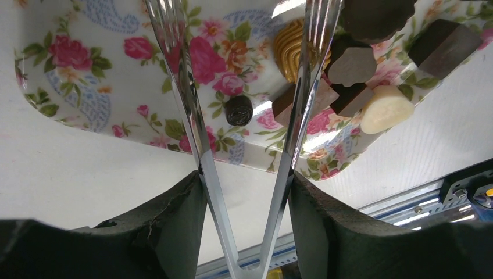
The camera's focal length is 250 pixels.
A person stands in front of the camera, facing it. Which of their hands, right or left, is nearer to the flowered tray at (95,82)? Right.
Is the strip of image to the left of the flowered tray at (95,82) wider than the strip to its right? No.
